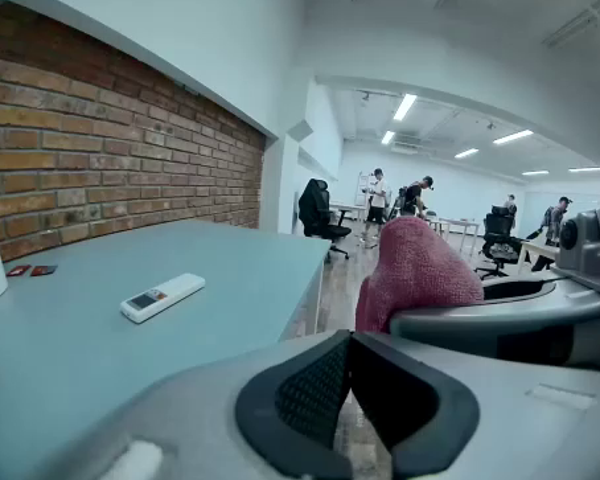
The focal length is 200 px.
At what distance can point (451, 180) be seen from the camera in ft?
12.915

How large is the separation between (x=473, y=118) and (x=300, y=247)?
4.487 m

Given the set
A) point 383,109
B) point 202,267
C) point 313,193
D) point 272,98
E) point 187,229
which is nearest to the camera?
point 202,267

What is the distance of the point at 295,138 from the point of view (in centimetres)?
188.1

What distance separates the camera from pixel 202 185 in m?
1.130

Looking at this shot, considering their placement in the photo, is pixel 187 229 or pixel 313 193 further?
pixel 313 193

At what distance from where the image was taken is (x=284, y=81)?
4.998 ft

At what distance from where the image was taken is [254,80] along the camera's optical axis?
112.2 cm

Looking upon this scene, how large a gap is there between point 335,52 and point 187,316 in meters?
2.248

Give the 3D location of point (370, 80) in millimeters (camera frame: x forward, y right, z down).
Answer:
(1454, 579, -1492)

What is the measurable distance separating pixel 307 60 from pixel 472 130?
4062 millimetres

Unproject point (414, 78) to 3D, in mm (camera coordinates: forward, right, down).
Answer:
(1299, 957, -1491)

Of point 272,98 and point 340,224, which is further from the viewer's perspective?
point 340,224

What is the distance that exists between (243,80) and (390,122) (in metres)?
4.173

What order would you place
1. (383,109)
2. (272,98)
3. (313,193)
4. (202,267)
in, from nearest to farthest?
(202,267), (272,98), (313,193), (383,109)

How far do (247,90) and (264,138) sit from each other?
0.615 m

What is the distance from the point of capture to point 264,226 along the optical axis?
74.91 inches

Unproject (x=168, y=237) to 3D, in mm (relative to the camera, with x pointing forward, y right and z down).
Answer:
(717, -493, -7)

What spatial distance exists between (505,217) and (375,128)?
3585mm

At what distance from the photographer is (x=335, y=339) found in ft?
0.301

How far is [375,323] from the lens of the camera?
9.7 cm

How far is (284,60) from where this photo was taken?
4.590ft
